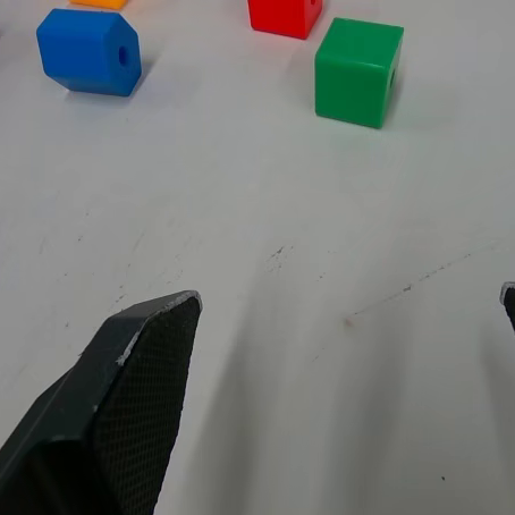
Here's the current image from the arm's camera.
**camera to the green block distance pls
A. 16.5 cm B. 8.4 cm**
A

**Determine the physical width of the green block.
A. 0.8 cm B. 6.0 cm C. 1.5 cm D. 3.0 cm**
D

